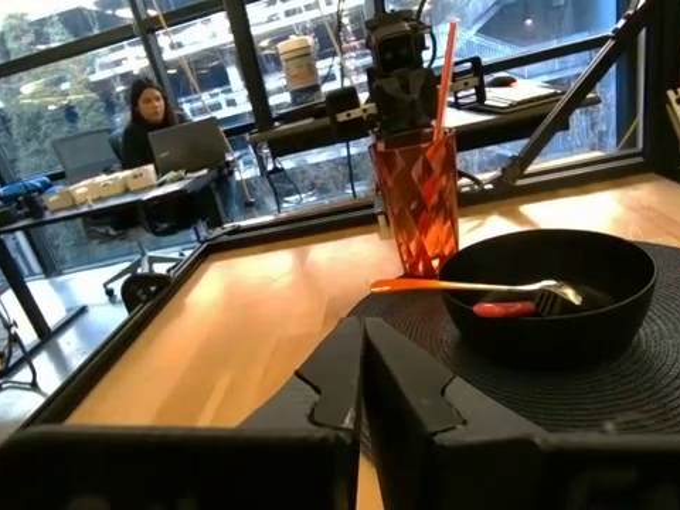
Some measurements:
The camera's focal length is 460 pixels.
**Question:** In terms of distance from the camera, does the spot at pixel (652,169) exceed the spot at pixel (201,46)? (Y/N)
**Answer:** N

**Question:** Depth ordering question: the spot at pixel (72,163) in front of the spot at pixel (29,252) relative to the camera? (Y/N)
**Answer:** Y

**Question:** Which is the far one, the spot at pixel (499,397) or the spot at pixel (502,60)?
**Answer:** The spot at pixel (502,60)

